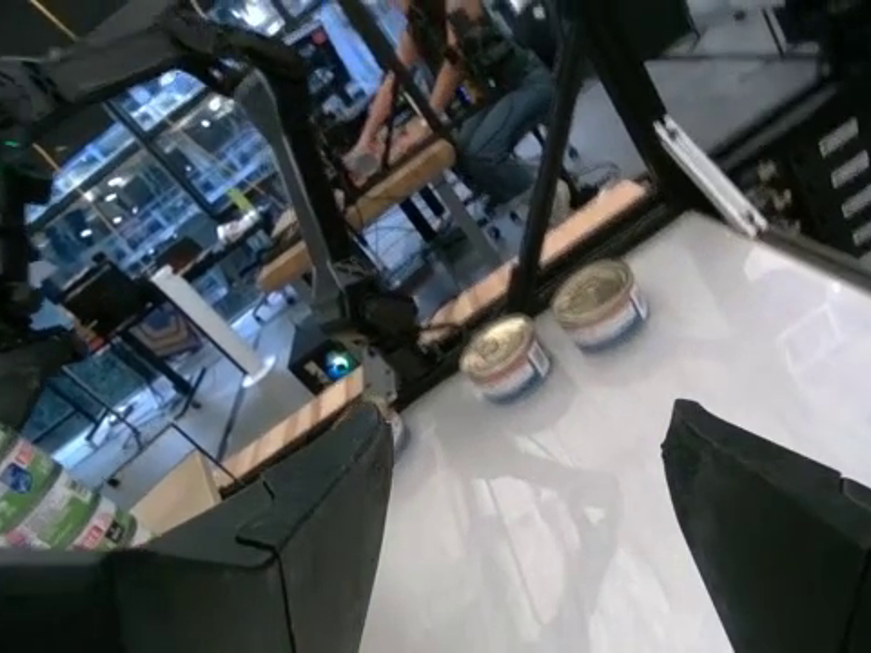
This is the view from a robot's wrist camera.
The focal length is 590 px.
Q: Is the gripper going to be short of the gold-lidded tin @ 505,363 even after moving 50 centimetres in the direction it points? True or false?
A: False
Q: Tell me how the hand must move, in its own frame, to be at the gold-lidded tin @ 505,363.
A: Right 1.9 centimetres, down 16.1 centimetres, forward 41.4 centimetres
